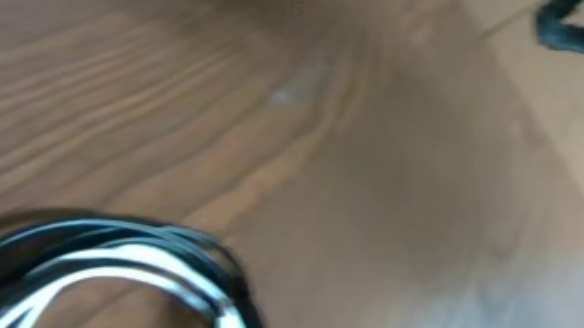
Prompt: Using depth, how far is the point at (40, 323) from the point at (131, 288)?
Response: 3.8cm.

Prompt: camera to the point at (388, 179) longer than camera to the point at (40, 323)? (yes/no)
Response: Yes.

Prompt: Depth to the point at (350, 259), please.
Response: 36.1cm.

Prompt: Please report the distance between the lens and the point at (249, 250).
Response: 30.7cm.

Prompt: Camera-to-point at (346, 146) range?
Response: 41.6cm.

Prompt: Need depth of the point at (131, 288) from the camera.
Response: 25.1cm.

Prompt: Estimate the camera's range to the point at (390, 323).
Response: 35.7cm.

